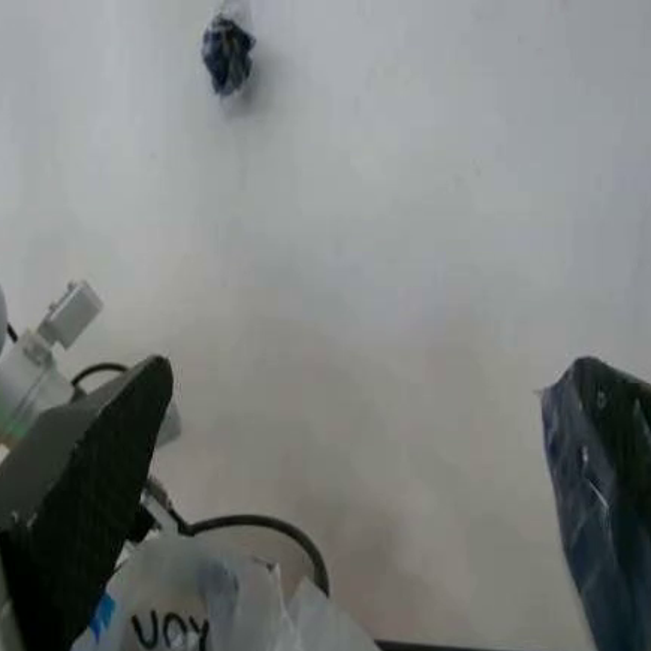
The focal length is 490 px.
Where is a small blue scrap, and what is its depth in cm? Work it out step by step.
Location: (228, 44)
Endpoints: (203, 42), (249, 73)
Span in the image = √((249 − 203)² + (73 − 42)²) = 55 px
True span ≈ 5.5 cm
Distance = focal length × true span ÷ span in the image = 490 × 5.5 ÷ 55 = 49.0 cm
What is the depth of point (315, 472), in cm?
62.1
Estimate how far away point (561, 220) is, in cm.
48.1
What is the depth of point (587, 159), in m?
0.46
